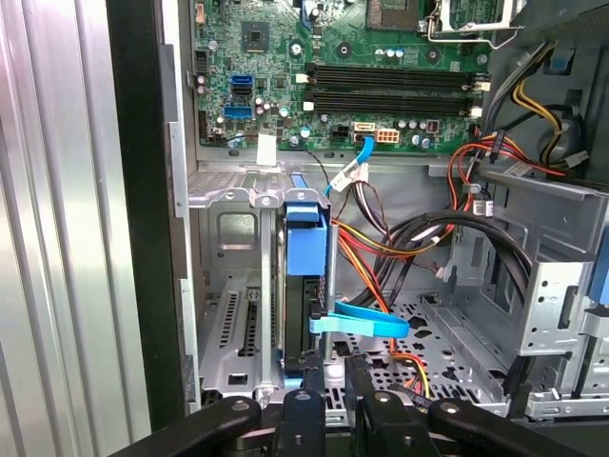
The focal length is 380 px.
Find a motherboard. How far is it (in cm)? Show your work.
Location: (322, 75)
Opposite edges: (194, 77), (487, 77)
Size in the image = 487 - 194 = 293 px
Physical size ≈ 24.4 cm
Depth = focal length · physical size / size in the image = 380 · 24.4 / 293 = 31.6 cm
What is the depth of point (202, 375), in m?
0.24
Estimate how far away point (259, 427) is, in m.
0.11
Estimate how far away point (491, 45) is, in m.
0.30
